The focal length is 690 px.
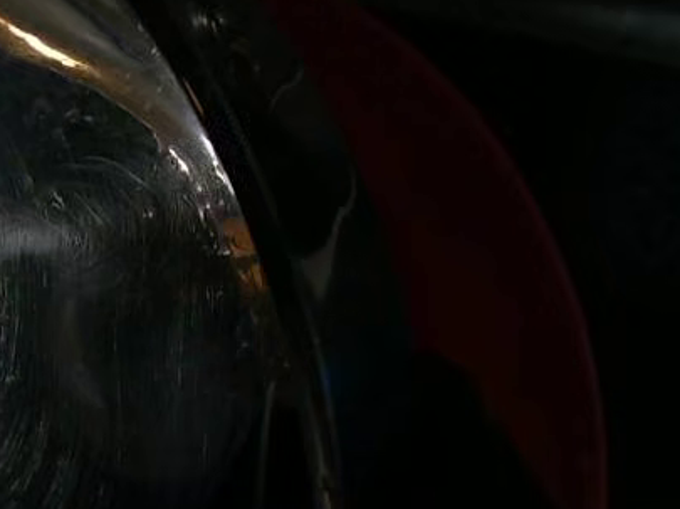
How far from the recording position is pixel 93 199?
0.119 metres

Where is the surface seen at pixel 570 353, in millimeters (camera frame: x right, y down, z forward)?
(38, 17, 115)

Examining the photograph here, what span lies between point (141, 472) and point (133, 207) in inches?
1.91

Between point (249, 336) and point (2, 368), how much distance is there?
0.055 meters

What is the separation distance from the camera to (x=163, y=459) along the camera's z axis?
0.394 feet

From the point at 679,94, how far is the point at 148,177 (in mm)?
100

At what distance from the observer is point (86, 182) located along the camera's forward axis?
0.119 m

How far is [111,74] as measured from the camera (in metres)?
0.111

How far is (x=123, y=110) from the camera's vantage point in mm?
114

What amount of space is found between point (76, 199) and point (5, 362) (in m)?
0.038

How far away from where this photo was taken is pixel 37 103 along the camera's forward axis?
0.120 m

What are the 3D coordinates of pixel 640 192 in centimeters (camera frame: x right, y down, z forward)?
(5.7, -1.2, 13.3)

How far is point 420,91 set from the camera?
12.3 centimetres

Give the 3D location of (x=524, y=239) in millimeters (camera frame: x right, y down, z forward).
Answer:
(31, -2, 117)

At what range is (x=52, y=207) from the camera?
122 mm

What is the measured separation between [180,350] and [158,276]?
0.013m

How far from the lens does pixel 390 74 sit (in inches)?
4.93
